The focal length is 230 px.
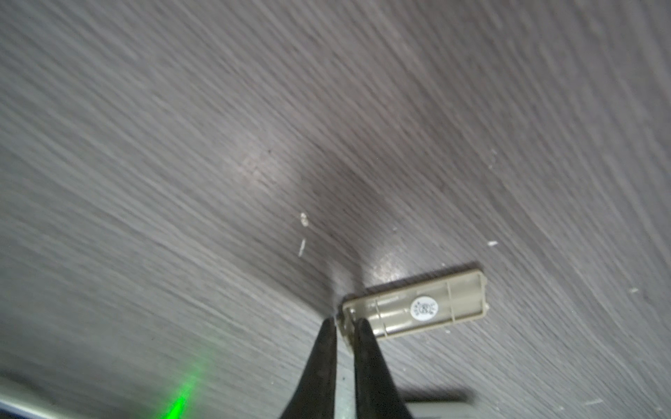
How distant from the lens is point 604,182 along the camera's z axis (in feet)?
0.252

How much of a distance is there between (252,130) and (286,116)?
0.44 inches

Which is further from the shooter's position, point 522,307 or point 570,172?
point 522,307

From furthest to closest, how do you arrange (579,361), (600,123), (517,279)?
(579,361), (517,279), (600,123)

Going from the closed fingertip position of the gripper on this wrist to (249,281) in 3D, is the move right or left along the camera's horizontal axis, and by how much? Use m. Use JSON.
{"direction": "left", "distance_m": 0.037}

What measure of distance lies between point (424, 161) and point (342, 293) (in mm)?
58

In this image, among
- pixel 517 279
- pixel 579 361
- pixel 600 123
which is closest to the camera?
pixel 600 123

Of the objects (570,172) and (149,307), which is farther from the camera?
(149,307)

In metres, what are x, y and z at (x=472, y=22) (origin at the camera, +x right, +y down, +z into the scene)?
(0.032, -0.042, 0.059)

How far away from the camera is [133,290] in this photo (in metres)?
0.094

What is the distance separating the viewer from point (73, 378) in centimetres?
11.8

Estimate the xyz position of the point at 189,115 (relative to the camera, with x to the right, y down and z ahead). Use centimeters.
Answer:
(-4.4, -2.3, 6.7)

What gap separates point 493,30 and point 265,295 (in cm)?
11.0

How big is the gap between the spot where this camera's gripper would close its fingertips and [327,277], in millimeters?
23

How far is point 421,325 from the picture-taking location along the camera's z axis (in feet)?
0.331

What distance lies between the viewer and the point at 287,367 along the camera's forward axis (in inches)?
4.56

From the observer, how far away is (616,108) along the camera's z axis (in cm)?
6.7

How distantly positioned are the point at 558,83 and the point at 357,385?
0.361 feet

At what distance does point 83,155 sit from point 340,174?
79 millimetres

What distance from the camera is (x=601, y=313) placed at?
102mm

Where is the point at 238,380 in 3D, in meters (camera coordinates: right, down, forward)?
(-0.054, 0.086, 0.119)

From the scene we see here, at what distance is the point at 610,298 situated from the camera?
0.098 meters

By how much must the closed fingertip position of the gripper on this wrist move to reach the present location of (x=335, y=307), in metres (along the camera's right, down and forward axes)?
(-0.003, -0.008, 0.005)

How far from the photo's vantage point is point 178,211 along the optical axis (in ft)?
0.261

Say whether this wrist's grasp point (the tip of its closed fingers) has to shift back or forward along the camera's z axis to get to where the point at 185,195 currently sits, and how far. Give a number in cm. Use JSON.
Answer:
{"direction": "back", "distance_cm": 1.7}

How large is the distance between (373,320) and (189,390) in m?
0.107

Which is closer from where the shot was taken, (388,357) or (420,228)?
(420,228)
